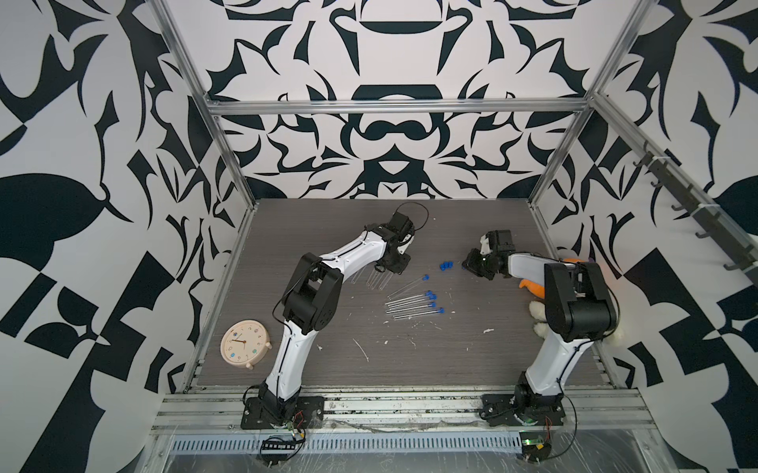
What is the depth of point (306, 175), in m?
1.190
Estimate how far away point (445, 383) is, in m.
0.800
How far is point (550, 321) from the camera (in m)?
0.554
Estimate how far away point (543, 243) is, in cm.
113.9
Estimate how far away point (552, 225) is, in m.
1.177
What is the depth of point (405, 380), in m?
0.806
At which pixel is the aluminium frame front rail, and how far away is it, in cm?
(587, 408), 76.9 cm
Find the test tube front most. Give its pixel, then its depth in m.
(440, 311), 0.923 m
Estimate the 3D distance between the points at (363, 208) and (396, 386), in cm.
69.0
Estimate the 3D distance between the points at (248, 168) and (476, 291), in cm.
96.1
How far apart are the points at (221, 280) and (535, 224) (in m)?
1.209
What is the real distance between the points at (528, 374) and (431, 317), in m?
0.308
